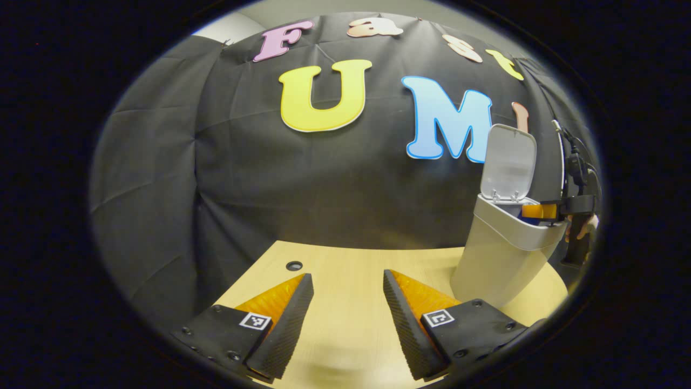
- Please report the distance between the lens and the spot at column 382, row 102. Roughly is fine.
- ~19in.
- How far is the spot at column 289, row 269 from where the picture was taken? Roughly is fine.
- ~20in.
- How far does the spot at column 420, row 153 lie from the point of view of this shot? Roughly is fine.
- ~20in.
